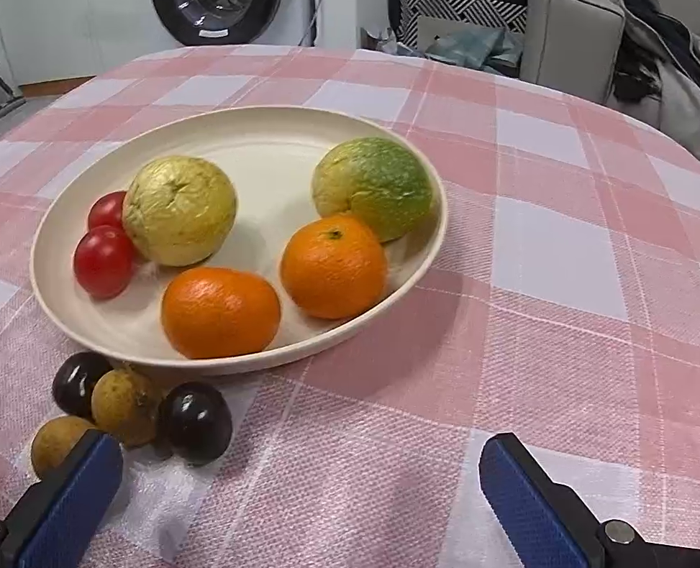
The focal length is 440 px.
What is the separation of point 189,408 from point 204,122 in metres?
0.20

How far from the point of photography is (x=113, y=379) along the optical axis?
4.85 inches

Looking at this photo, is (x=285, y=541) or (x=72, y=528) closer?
(x=72, y=528)

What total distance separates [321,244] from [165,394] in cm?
7.5

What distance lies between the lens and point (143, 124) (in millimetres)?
321

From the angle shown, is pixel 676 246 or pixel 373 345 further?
pixel 676 246

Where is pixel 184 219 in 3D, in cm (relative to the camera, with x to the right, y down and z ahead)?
(-6.4, -2.6, 16.3)

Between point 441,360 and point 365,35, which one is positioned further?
point 365,35

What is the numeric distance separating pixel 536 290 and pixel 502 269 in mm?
19

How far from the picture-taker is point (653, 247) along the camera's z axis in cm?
22.5

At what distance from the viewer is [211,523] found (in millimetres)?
118

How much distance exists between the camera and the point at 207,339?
130mm

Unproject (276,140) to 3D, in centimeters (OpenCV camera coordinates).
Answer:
(-4.5, -9.2, 26.7)

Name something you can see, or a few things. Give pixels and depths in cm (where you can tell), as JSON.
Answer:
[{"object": "cream plate", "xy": [265, 136], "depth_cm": 26.8}, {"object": "longan", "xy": [60, 446]}]

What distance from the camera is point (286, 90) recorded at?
359 mm

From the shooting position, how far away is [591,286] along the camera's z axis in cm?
19.7

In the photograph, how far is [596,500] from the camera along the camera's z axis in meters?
0.12

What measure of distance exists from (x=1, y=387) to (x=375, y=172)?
187 mm
